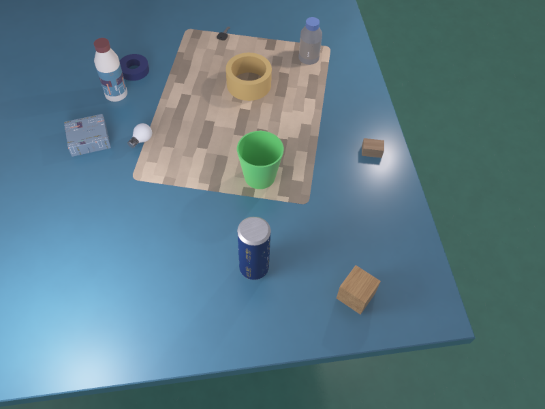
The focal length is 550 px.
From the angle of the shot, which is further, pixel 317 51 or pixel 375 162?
pixel 317 51

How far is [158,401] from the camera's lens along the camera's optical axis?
61.33 inches

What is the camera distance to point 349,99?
1.218 m

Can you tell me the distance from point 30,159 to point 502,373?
4.617ft

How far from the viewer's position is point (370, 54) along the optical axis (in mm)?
1301

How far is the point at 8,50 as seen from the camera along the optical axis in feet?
4.183

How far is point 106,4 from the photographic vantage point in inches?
54.10

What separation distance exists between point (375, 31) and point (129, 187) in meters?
1.731

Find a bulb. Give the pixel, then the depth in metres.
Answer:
[140, 135], 1.108 metres

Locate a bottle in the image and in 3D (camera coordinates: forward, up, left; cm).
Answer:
(310, 41), at (122.0, 36.0, -8.4)

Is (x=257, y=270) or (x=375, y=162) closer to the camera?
(x=257, y=270)

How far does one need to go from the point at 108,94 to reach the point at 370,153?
22.40 inches

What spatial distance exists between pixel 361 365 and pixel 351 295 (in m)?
0.799

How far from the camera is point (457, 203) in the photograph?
195.8 centimetres

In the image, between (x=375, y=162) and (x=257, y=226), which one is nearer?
(x=257, y=226)

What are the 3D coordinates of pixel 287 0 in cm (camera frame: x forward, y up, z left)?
(140.3, 52.0, -3.9)

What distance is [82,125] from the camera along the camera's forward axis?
3.673 feet

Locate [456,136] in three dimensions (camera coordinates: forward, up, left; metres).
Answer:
(2.128, 0.262, -0.710)

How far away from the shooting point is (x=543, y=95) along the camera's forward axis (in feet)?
7.423
